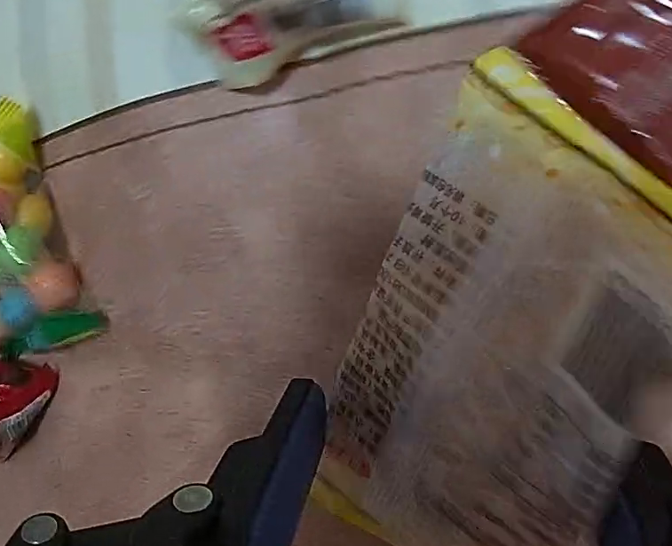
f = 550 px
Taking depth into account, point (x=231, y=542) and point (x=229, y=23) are 11.6 cm apart.
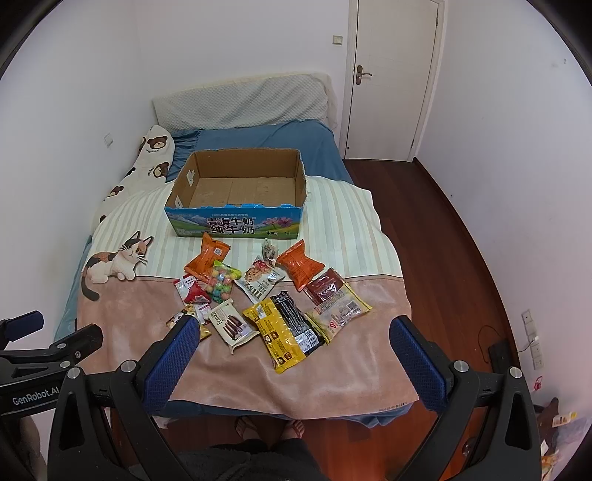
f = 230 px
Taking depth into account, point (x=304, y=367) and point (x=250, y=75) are 185.9 cm apart.
